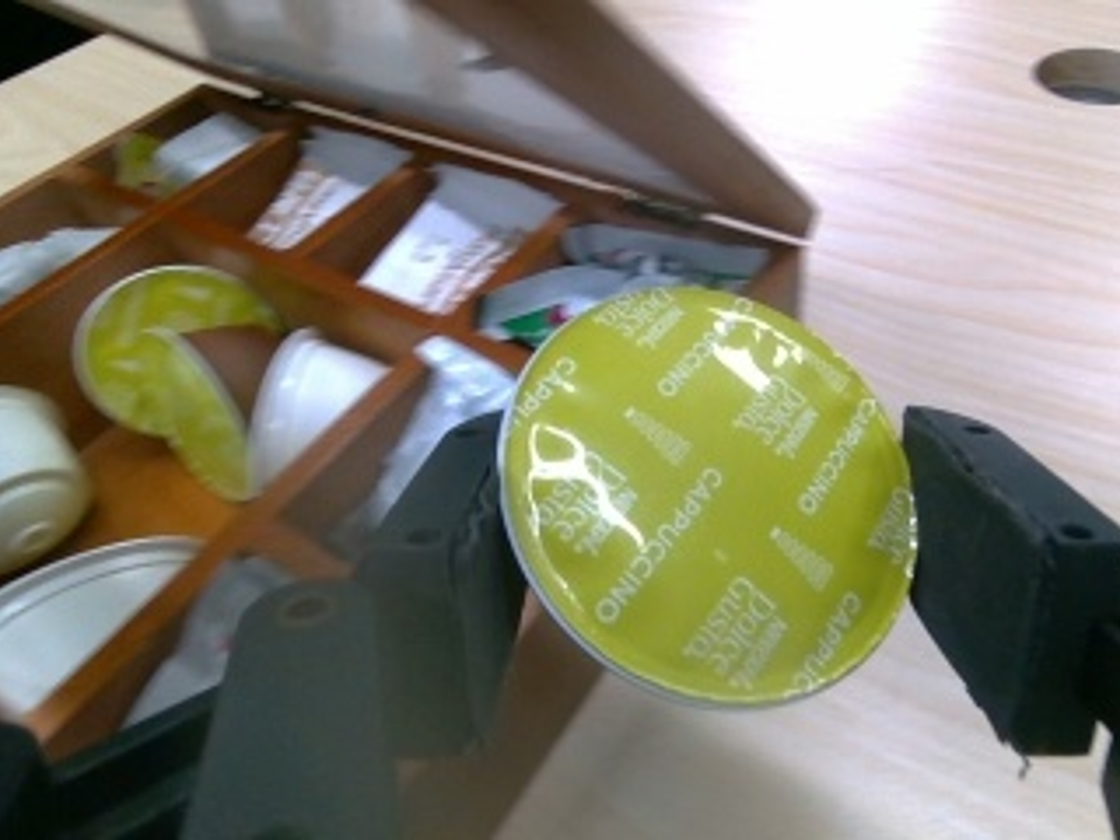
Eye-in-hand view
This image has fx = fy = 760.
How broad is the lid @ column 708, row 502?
Edge to edge, the lid @ column 708, row 502 spans 49 mm.
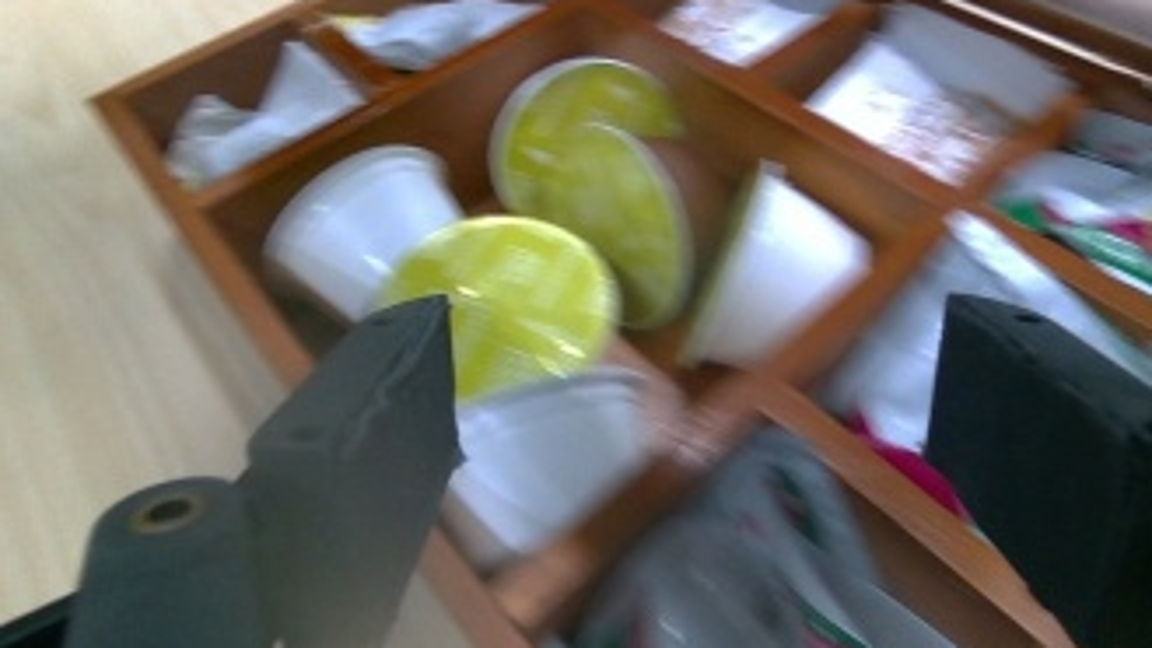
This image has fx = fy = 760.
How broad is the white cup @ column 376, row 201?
Edge to edge, the white cup @ column 376, row 201 spans 27 mm.
